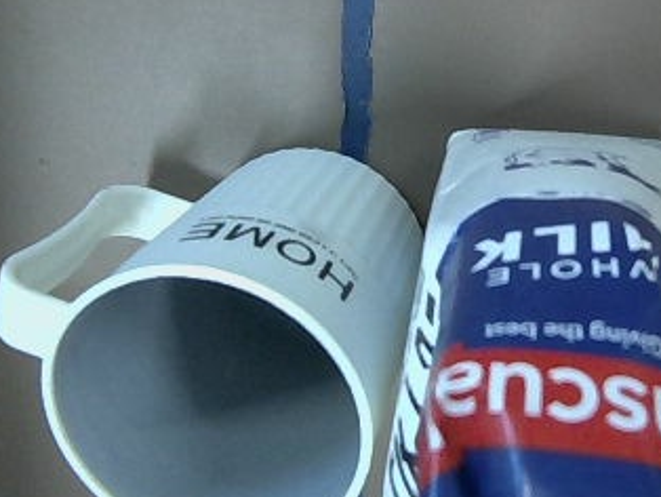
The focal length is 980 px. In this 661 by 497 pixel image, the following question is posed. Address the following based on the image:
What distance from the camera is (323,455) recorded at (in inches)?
10.86

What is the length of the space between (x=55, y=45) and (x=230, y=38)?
5.8 cm

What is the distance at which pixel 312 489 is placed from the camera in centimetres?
26.5

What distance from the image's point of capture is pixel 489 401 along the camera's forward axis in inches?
5.62

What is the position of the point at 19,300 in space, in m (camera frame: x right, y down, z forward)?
(-0.077, 0.012, 0.260)

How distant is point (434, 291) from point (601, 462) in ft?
0.238

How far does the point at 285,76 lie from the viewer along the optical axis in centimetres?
30.5

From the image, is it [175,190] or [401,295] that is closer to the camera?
[401,295]

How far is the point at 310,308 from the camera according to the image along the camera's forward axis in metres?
0.228

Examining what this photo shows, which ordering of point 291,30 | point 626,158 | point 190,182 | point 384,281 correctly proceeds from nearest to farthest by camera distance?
point 626,158, point 384,281, point 291,30, point 190,182

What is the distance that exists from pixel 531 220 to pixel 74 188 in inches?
7.88

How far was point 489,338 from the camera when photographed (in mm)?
154

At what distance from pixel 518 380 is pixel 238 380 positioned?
17.5cm

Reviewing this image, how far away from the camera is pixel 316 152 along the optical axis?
0.307m

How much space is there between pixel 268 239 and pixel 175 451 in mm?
74

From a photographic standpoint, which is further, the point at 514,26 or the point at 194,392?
the point at 194,392

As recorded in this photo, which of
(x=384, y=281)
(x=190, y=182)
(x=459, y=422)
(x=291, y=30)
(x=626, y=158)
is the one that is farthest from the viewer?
(x=190, y=182)

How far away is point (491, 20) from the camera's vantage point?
0.918 feet

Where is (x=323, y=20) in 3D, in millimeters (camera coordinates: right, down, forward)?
(-2, -69, 294)

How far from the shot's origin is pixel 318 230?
0.259 metres

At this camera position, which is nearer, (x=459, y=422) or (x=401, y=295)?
(x=459, y=422)

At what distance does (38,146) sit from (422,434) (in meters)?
0.225

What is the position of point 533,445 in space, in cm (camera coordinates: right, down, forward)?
(2.8, 2.8, 13.7)
